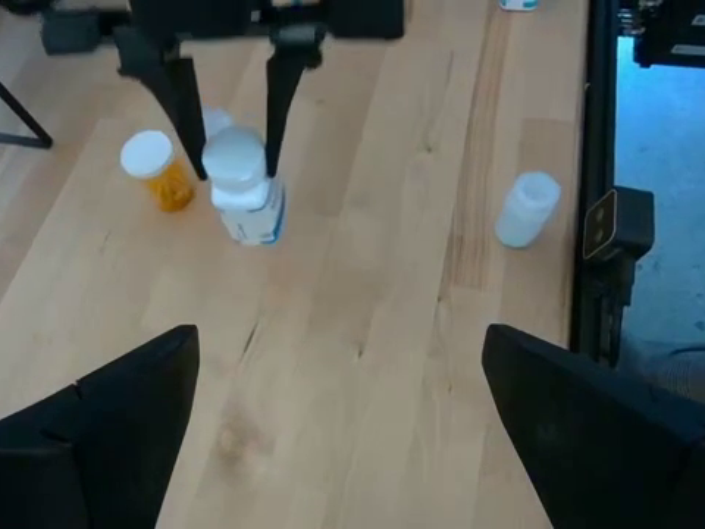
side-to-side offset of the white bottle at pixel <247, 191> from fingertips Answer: Left by 40 millimeters.
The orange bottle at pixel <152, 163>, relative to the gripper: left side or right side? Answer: Left.
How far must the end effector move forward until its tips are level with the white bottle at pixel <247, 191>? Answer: 197 millimeters.
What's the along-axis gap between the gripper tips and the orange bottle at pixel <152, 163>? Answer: 303 millimeters.
